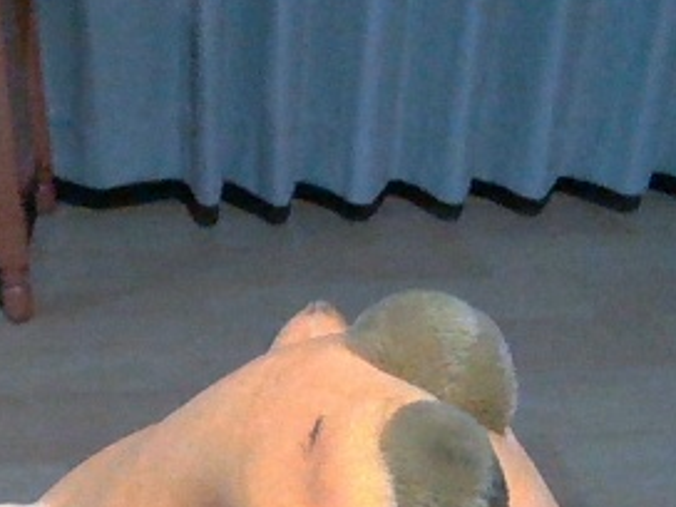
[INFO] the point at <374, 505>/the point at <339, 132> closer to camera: The point at <374, 505>
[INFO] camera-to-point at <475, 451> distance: 0.09 m
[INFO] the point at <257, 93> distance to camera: 1.47 m
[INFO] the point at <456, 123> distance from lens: 1.51 m
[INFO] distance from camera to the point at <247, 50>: 1.44 m
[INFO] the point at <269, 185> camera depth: 1.49 m
